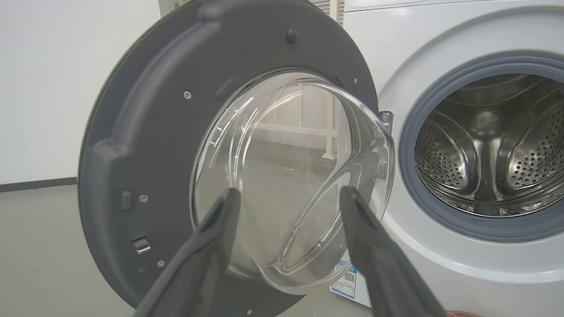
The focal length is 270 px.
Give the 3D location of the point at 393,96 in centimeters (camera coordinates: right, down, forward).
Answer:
(22.4, -12.2, 51.8)

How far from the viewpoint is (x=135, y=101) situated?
22.4cm

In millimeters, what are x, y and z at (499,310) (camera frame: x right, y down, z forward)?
(453, 316, 496)

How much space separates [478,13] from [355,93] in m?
0.230

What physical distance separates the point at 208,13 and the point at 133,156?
14.5cm

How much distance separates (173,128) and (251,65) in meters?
0.107

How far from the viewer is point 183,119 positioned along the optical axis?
0.245 metres

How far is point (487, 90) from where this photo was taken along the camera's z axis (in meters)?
0.676

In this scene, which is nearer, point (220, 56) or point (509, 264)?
point (220, 56)

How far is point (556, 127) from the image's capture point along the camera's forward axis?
2.054ft

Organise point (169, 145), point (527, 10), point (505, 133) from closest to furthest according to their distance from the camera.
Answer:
point (169, 145)
point (527, 10)
point (505, 133)

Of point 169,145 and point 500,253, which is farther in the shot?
point 500,253

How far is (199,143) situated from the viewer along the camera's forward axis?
259mm

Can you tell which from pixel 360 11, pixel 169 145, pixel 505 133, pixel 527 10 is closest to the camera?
pixel 169 145

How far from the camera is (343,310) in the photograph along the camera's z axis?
0.708 m

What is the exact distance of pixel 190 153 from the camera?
0.256 metres

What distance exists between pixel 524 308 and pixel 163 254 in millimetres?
668

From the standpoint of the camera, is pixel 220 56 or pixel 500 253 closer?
pixel 220 56

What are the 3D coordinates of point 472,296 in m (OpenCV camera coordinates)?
(0.407, 0.294, 0.519)

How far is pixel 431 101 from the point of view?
0.485 m

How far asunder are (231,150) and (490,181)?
2.838 feet

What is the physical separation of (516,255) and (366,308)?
0.385m

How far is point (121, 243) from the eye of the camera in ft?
0.752
